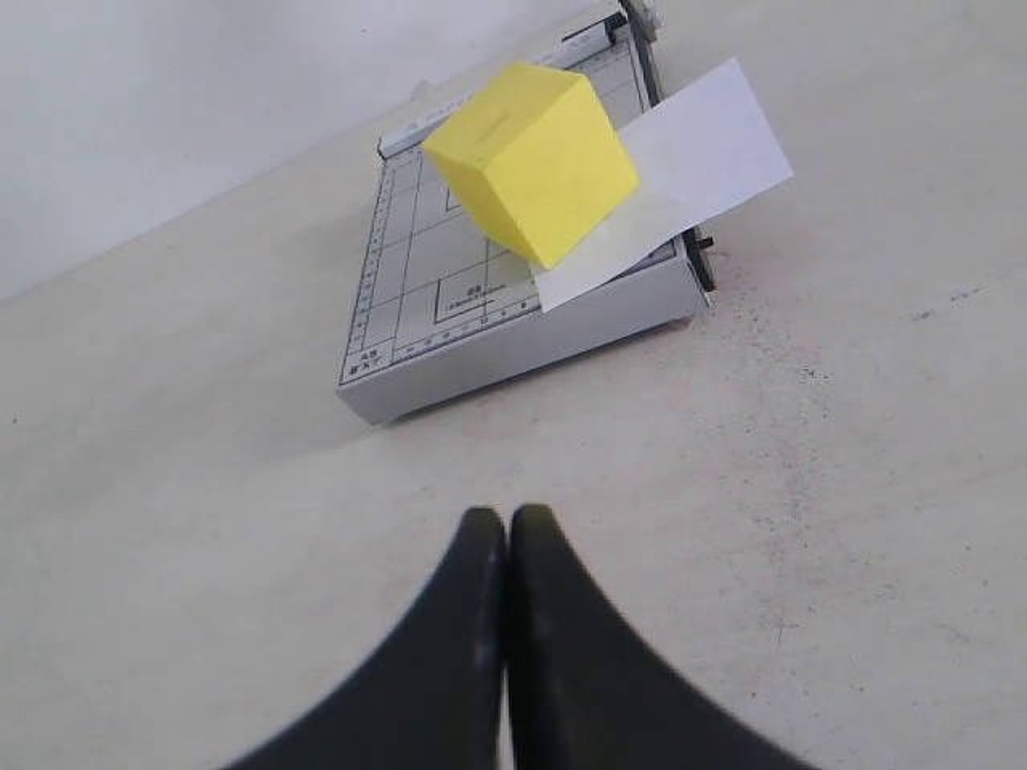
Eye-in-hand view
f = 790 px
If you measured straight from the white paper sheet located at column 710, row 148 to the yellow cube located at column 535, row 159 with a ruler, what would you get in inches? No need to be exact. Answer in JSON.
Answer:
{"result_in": 3}
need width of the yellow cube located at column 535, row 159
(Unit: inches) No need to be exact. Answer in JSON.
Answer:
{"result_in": 3}
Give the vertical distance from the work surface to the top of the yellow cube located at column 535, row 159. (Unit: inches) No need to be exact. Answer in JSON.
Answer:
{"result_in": 4}
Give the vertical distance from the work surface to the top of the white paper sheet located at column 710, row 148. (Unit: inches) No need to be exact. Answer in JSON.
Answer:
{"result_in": 2}
